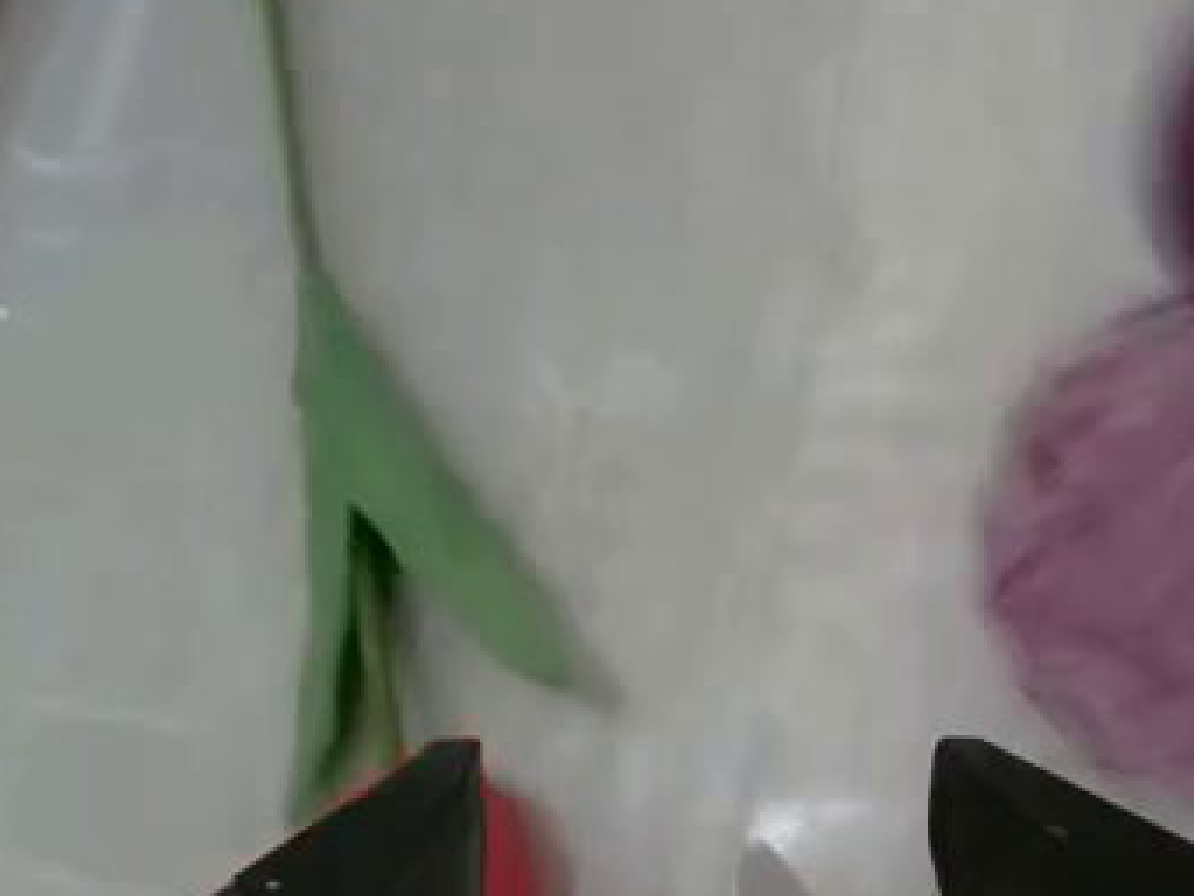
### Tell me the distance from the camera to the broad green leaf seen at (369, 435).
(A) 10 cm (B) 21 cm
(B) 21 cm

